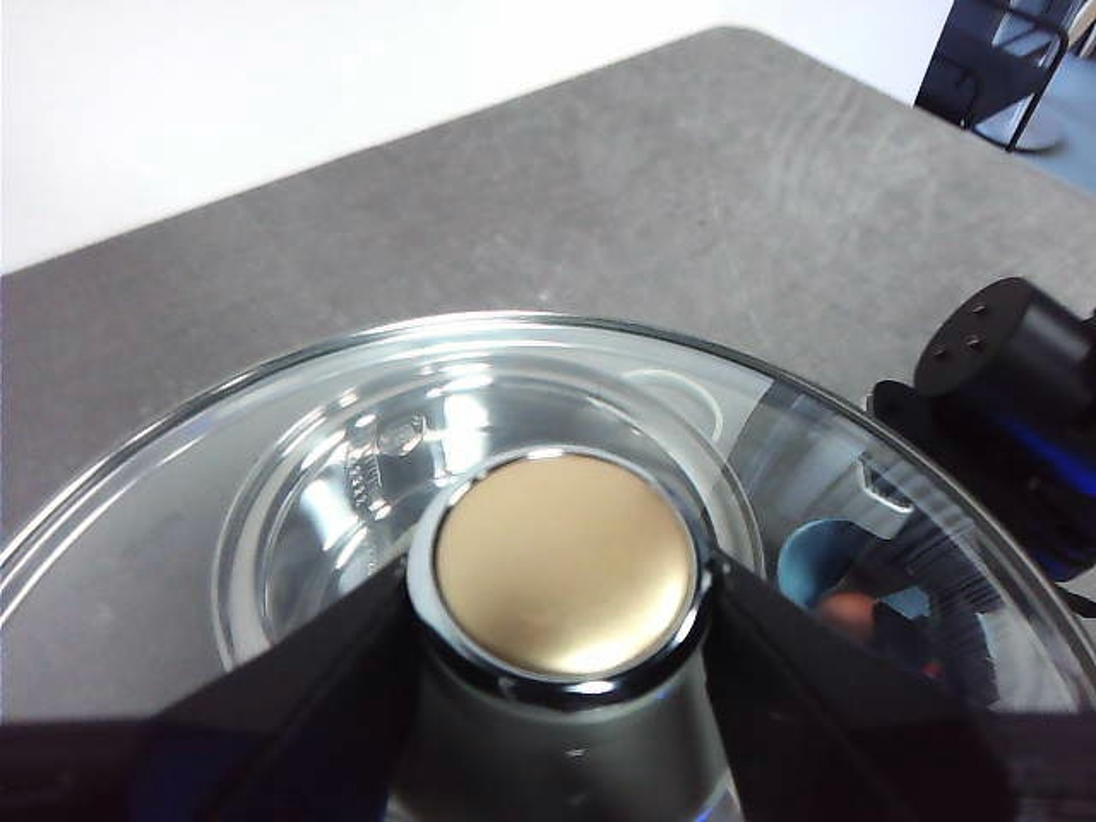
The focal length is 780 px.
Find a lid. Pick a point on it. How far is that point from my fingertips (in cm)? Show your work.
Where the fingertips would meet: pixel (560, 568), depth: about 13.3 cm
Lid: pixel (154, 608), depth: about 17.9 cm
Forward = object depth - fingertip depth = 17.9 - 13.3 = 4.6 cm
Right of the fingertips: about -9.3 cm
Down from the fingertips: about 1.8 cm
Total distance = sqrt(forward^2 + right^2 + down^2) = sqrt(4.6^2 + (-9.3)^2 + 1.8^2) = 10.5 cm
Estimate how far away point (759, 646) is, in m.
0.095
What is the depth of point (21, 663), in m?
0.169
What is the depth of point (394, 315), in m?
0.633
